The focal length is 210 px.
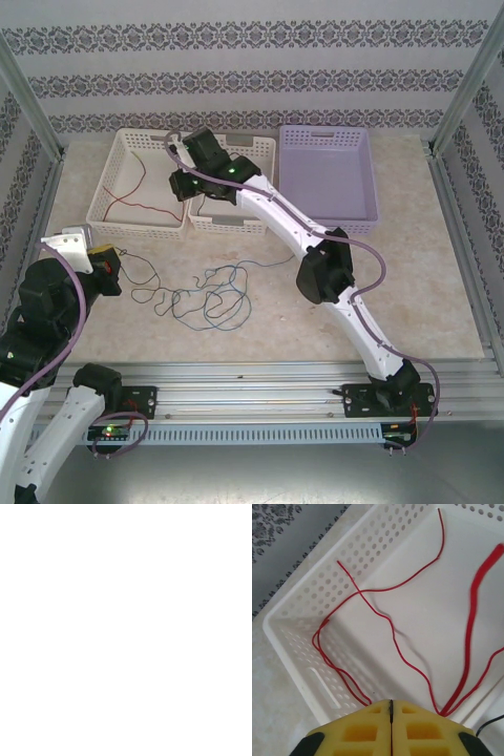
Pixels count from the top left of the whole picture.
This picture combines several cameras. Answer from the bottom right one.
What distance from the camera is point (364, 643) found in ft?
0.994

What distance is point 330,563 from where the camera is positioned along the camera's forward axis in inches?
11.43

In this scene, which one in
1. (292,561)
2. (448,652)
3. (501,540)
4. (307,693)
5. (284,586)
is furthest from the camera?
(292,561)

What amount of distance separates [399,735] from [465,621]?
22.4 cm

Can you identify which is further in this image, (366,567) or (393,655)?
(366,567)

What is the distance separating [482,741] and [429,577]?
8.61 inches

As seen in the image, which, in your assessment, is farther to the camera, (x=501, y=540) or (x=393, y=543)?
(x=393, y=543)

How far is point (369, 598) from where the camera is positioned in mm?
330

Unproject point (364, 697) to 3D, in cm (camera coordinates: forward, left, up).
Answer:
(27.3, 1.7, -9.0)

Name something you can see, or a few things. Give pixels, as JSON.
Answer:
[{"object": "red cable", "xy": [471, 616]}]

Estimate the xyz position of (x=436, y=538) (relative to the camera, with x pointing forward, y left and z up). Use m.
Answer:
(0.322, -0.093, 0.145)

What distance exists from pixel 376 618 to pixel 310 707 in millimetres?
155

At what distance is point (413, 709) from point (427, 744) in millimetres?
21

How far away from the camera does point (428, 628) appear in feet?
0.895

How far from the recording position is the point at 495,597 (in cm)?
25.2

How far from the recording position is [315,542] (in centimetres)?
50.4

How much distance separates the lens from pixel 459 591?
0.274 m

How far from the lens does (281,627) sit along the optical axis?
28.8cm
